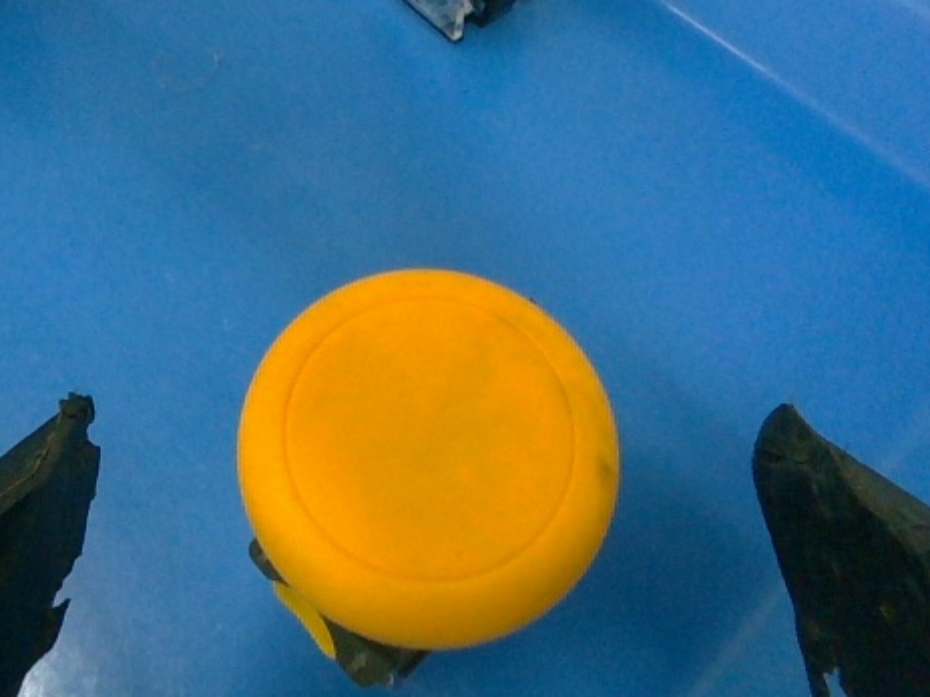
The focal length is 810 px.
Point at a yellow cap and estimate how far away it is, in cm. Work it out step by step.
Pixel: (430, 458)
Edges: (240, 460), (617, 460)
Apparent span = 617 - 240 = 377 px
Actual span ≈ 3.7 cm
Distance = focal length * actual span / apparent span = 810 * 3.7 / 377 = 7.9 cm
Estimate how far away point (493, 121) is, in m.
0.189
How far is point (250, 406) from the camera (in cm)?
8.3
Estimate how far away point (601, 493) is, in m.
0.077
